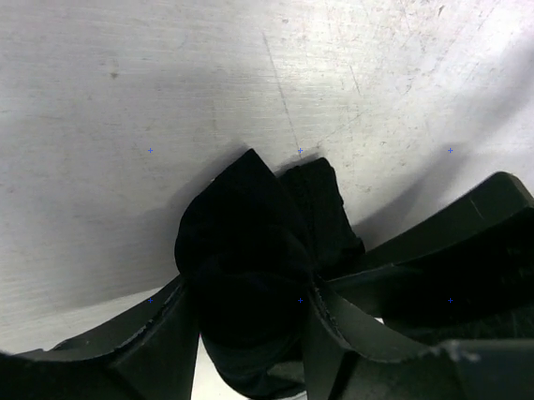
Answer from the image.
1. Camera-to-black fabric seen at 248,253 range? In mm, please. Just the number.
128
